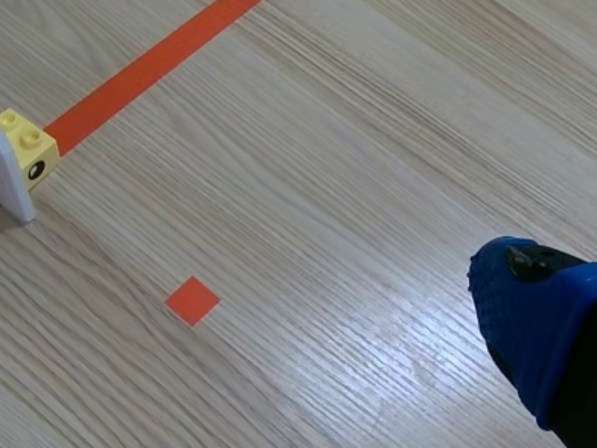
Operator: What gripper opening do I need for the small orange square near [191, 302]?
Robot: 0.8 inches.
